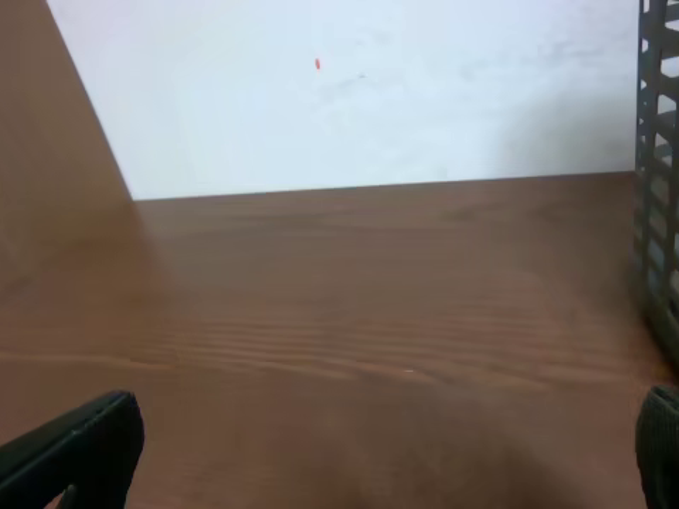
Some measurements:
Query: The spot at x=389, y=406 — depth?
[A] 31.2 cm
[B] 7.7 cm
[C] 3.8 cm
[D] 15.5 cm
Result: A
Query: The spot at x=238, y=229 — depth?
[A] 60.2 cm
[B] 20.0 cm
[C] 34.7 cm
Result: A
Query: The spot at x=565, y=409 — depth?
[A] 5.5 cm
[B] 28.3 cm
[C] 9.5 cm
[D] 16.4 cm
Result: B
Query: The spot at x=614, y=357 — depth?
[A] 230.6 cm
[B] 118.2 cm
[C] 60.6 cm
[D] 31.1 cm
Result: D
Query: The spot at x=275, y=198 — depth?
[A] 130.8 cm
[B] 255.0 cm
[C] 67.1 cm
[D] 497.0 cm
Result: C
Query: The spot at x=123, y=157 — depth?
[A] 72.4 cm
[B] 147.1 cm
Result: A
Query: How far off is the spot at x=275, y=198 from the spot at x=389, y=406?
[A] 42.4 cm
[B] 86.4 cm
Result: A
